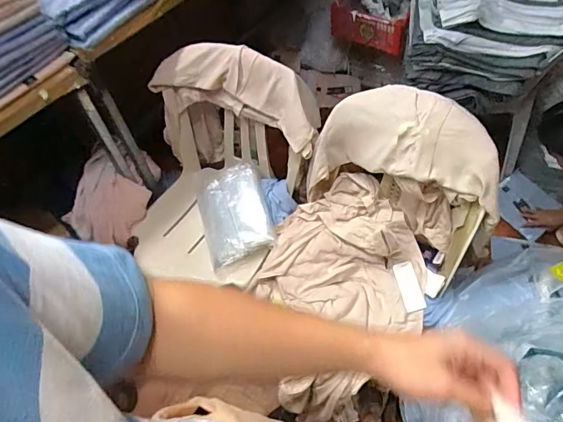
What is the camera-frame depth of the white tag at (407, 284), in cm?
105.9
